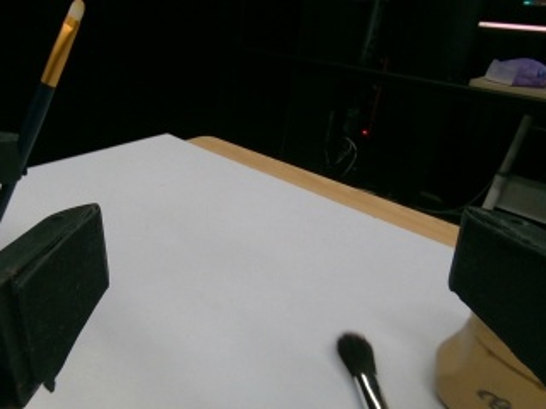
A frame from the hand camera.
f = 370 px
- Depth of the slim brush at (45, 84) from the viewer? Report lengths in cm. Reply in plain English.
- I'd say 17.7 cm.
- I want to know how far the spot at pixel (287, 125) is from the small wooden cup at (482, 365). Report lengths in cm. Reply in plain English.
- About 134.0 cm, straight-line.
- What's the distance to the black makeup brush at (355, 355) from the camera position? Report lengths in cm. Reply in plain English.
- Somewhere near 25.3 cm.
- Camera distance of the spot at pixel (287, 125)? Report lengths in cm. Reply in plain English.
- Roughly 149.0 cm.
- Between the slim brush at (45, 84) and the black makeup brush at (355, 355), how far is it? Report lengths in cm. Reply in plain English.
- Somewhere around 24.7 cm.
- Please report the distance between the lens and the small wooden cup at (482, 365). Report lengths in cm. Reply in plain English.
- The small wooden cup at (482, 365) sits about 21.4 cm away.
- What distance separates the spot at pixel (487, 278) from the camera? Report lengths in cm. Reply in plain English.
- Roughly 8.2 cm from the viewpoint.
